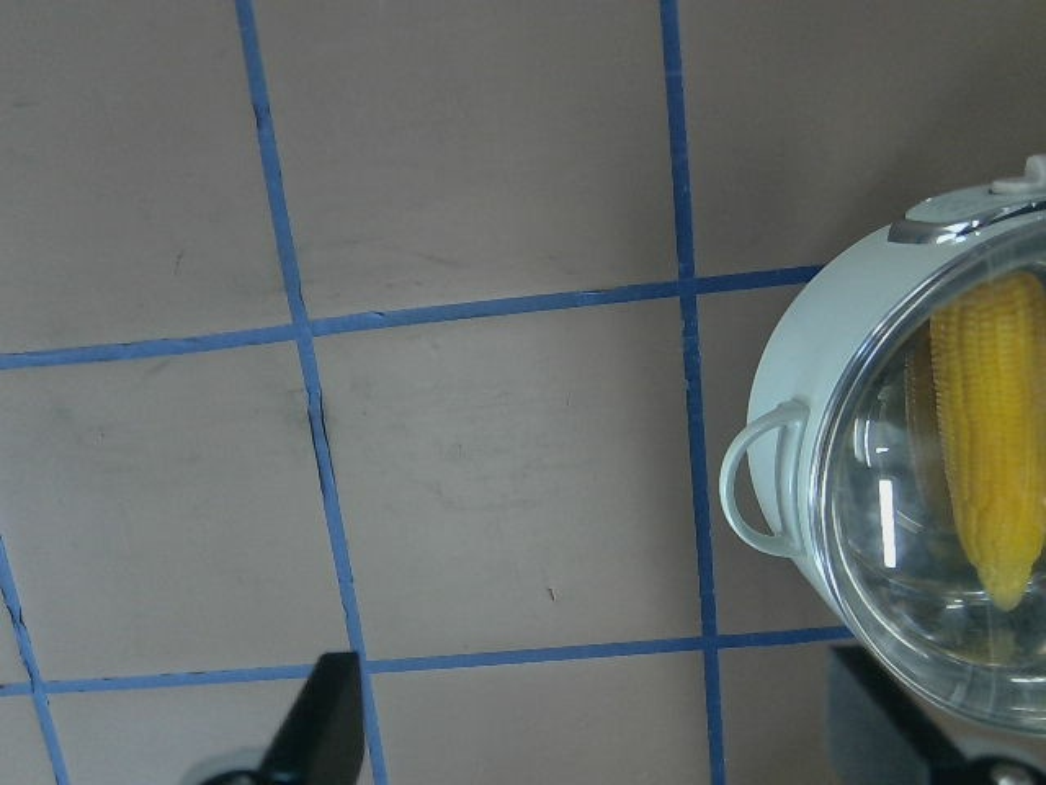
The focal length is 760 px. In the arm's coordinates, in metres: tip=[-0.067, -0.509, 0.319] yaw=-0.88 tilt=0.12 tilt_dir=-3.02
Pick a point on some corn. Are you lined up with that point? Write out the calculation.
Corn: at (992, 424)
Where the gripper would land: (581, 380)
Gap right in the image ≈ 0.203 m
Gap up in the image ≈ -0.003 m
Image right, in the arm's axes = (cos(yaw), sin(yaw)) = (cos(-0.88), sin(-0.88)) = (0.637, -0.771)
Image up, in the arm's axes = (-sin(yaw), cos(yaw)) = (0.771, 0.637)
Move = gap right × image right + gap up × image up = 0.203 × (0.637, -0.771) + (-0.003) × (0.771, 0.637) = (0.127, -0.158) m
Goal = tip + move = (-0.067, -0.509) + (0.127, -0.158) = (0.060, -0.667) m
Distance to move = √(0.127² + (-0.158)²) = 0.203 m
Lined up (within 0.02 m)? 0.203 ≥ 0.02, so no
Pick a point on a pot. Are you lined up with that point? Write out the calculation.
Pot: at (801, 360)
Where the gripper would land: (581, 380)
Gap right in the image ≈ 0.109 m
Gap up in the image ≈ 0.028 m
Image right, in the arm's axes = (cos(yaw), sin(yaw)) = (cos(-0.88), sin(-0.88)) = (0.637, -0.771)
Image up, in the arm's axes = (-sin(yaw), cos(yaw)) = (0.771, 0.637)
Move = gap right × image right + gap up × image up = 0.109 × (0.637, -0.771) + 0.028 × (0.771, 0.637) = (0.091, -0.066) m
Goal = tip + move = (-0.067, -0.509) + (0.091, -0.066) = (0.024, -0.575) m
Distance to move = √(0.091² + (-0.066)²) = 0.112 m
Lined up (within 0.02 m)? 0.112 ≥ 0.02, so no
